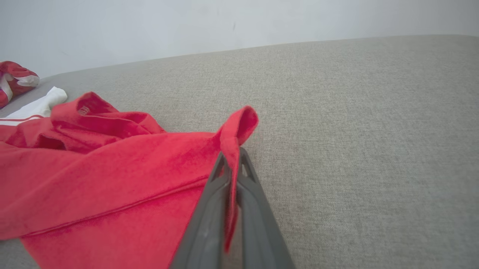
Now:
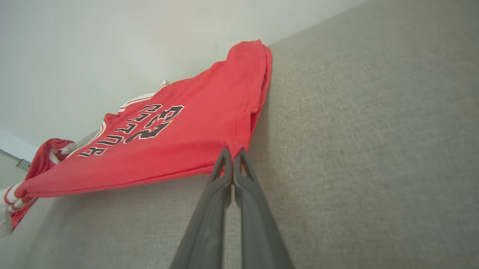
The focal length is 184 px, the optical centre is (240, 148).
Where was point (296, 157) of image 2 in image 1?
[347, 153]
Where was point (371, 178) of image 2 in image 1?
[430, 189]
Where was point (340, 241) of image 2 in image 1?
[401, 248]
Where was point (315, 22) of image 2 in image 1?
[338, 37]
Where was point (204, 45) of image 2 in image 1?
[224, 18]
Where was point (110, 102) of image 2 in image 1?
[92, 45]
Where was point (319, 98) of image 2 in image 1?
[368, 101]
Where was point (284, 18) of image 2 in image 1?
[313, 22]
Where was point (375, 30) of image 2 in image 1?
[415, 58]
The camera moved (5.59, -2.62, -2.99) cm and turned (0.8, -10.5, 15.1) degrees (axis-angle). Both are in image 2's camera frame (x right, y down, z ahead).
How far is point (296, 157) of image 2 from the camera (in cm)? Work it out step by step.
In image 1: (347, 153)
Lens distortion: small
Without the rotation = (347, 153) rotated by (-0.8, 10.5, -15.1) degrees = (395, 120)
Shift in x = 395 - 296 = 99 px
Pixels from centre = 395 - 240 = 155 px
Depth = (focal length * move right - pixels from centre * move ahead) / shift = (184 * 5.59 - 155 * (-2.99)) / 99 = (1028.56 - (-463.45)) / 99 = 1492.01 / 99 = 15.1 cm
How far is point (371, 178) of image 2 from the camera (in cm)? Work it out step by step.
In image 1: (430, 189)
Lens distortion: too large to triangulate
Depth ≈ 11.7 cm
